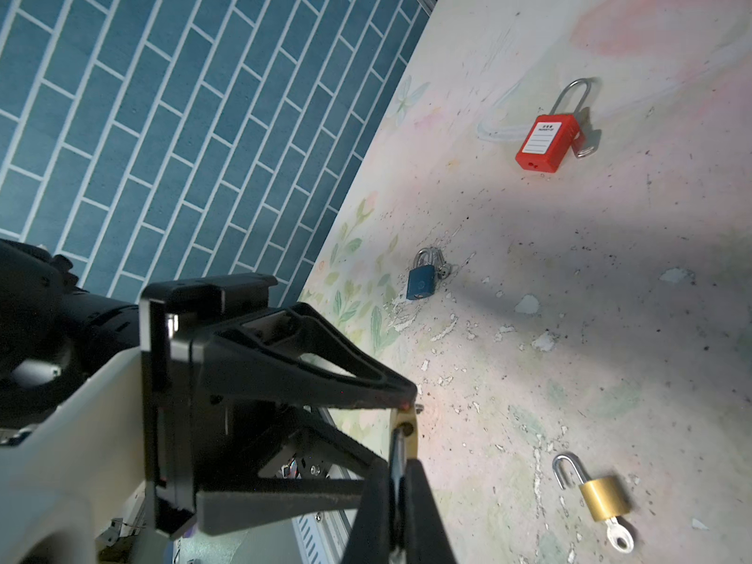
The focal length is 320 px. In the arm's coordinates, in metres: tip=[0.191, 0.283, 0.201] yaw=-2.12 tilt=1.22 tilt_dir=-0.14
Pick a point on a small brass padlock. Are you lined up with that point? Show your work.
Small brass padlock: pixel (600, 498)
Going straight down, the gripper lands at: (601, 494)
Gap right in the image ≈ -0.001 m
Gap up in the image ≈ -0.002 m
Image right, in the arm's axes = (cos(yaw), sin(yaw)) = (cos(-2.12), sin(-2.12)) = (-0.522, -0.853)
Image up, in the arm's axes = (-sin(yaw), cos(yaw)) = (0.853, -0.522)
Move = gap right * image right + gap up * image up = -0.001 * (-0.522, -0.853) + (-0.002) * (0.853, -0.522) = (-0.001, 0.002) m
Goal = tip + move = (0.191, 0.283) + (-0.001, 0.002) = (0.190, 0.285) m
Length of the move = sqrt((-0.001)^2 + 0.002^2) = 0.002 m
Lined up (within 0.02 m)? 0.002 < 0.02, so yes
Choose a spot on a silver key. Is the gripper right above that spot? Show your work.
Silver key: pixel (621, 539)
Going straight down, the gripper lands at: (601, 494)
Gap right in the image ≈ 0.001 m
Gap up in the image ≈ -0.022 m
Image right, in the arm's axes = (cos(yaw), sin(yaw)) = (cos(-2.12), sin(-2.12)) = (-0.522, -0.853)
Image up, in the arm's axes = (-sin(yaw), cos(yaw)) = (0.853, -0.522)
Move = gap right * image right + gap up * image up = 0.001 * (-0.522, -0.853) + (-0.022) * (0.853, -0.522) = (-0.019, 0.011) m
Goal = tip + move = (0.191, 0.283) + (-0.019, 0.011) = (0.172, 0.294) m
Length of the move = sqrt((-0.019)^2 + 0.011^2) = 0.022 m
Lined up (within 0.02 m)? 0.022 >= 0.02, so no
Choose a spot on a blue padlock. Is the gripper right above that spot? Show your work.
Blue padlock: pixel (421, 282)
Going straight down, the gripper lands at: (601, 494)
Gap right in the image ≈ -0.125 m
Gap up in the image ≈ 0.210 m
Image right, in the arm's axes = (cos(yaw), sin(yaw)) = (cos(-2.12), sin(-2.12)) = (-0.522, -0.853)
Image up, in the arm's axes = (-sin(yaw), cos(yaw)) = (0.853, -0.522)
Move = gap right * image right + gap up * image up = -0.125 * (-0.522, -0.853) + 0.210 * (0.853, -0.522) = (0.244, -0.003) m
Goal = tip + move = (0.191, 0.283) + (0.244, -0.003) = (0.435, 0.280) m
Length of the move = sqrt(0.244^2 + (-0.003)^2) = 0.244 m
Lined up (within 0.02 m)? 0.244 >= 0.02, so no
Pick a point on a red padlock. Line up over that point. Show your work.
Red padlock: pixel (544, 144)
Going straight down, the gripper lands at: (601, 494)
Gap right in the image ≈ 0.046 m (measured in the arm's xy plane; from this camera angle, the point appears left of the landing spot)
Gap up in the image ≈ 0.267 m
Image right, in the arm's axes = (cos(yaw), sin(yaw)) = (cos(-2.12), sin(-2.12)) = (-0.522, -0.853)
Image up, in the arm's axes = (-sin(yaw), cos(yaw)) = (0.853, -0.522)
Move = gap right * image right + gap up * image up = 0.046 * (-0.522, -0.853) + 0.267 * (0.853, -0.522) = (0.204, -0.179) m
Goal = tip + move = (0.191, 0.283) + (0.204, -0.179) = (0.395, 0.104) m
Length of the move = sqrt(0.204^2 + (-0.179)^2) = 0.271 m
Lined up before the move (within 0.02 m)? 0.271 >= 0.02, so no
